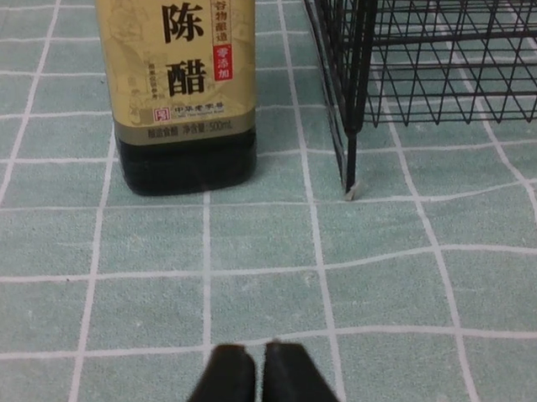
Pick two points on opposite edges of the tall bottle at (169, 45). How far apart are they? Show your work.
Physical span ~ 6.4 cm
Endpoints: (102, 46), (254, 45)
Apparent span = sqrt((254 - 102)**2 + (46 - 45)**2) = 152 px
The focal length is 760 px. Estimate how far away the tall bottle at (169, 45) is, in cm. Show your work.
Distance from the camera = focal length * physical span / apparent span = 760 * 6.4 / 152 = 32.0 cm
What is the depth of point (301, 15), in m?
0.51
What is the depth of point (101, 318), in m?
0.30
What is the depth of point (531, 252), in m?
0.33
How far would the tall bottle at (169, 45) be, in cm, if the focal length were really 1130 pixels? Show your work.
Distance from the camera = focal length * physical span / apparent span = 1130 * 6.4 / 152 = 47.6 cm
